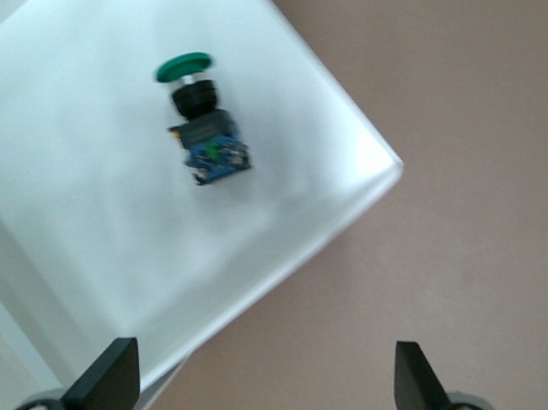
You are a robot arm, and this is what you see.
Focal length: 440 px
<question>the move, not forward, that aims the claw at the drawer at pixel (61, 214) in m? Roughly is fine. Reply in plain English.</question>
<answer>0.16 m left and 0.03 m up, then it's aligned.</answer>
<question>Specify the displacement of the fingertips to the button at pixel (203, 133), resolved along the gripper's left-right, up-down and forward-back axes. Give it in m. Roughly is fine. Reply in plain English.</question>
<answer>Approximately 0.05 m left, 0.08 m up and 0.11 m forward.</answer>
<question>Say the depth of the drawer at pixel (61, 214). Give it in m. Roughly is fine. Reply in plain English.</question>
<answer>I'd estimate 0.32 m.</answer>
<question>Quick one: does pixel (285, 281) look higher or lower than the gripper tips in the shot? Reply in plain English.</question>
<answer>Pixel (285, 281) is higher in the shot.</answer>
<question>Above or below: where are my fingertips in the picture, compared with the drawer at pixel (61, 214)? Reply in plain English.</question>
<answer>In the picture, the fingertips are below the drawer at pixel (61, 214).</answer>
